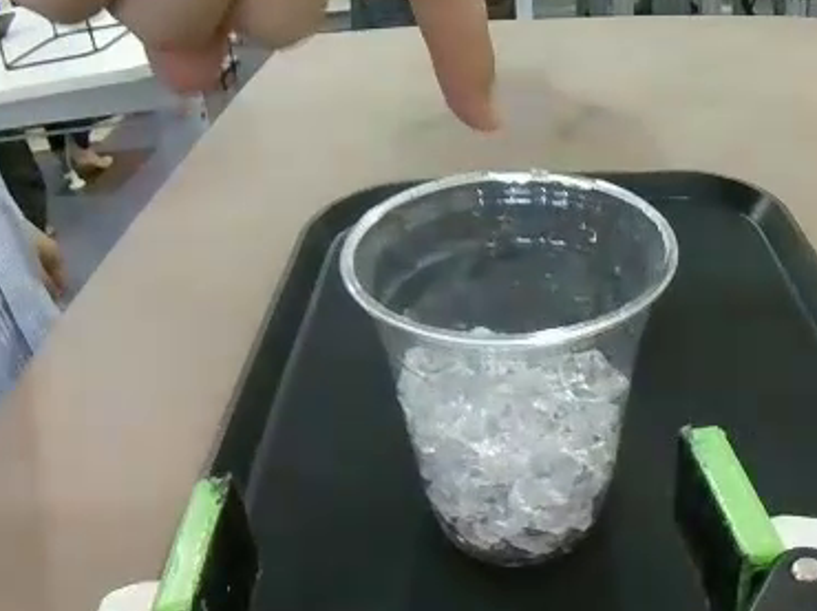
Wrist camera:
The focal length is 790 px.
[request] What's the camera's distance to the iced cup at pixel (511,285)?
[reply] It's about 26.0 cm away.
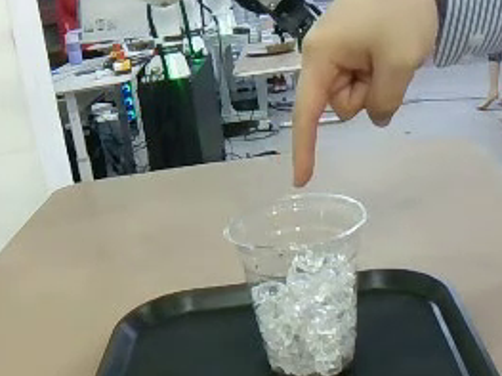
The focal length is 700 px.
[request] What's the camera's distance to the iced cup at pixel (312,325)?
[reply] It's about 41.3 cm away.
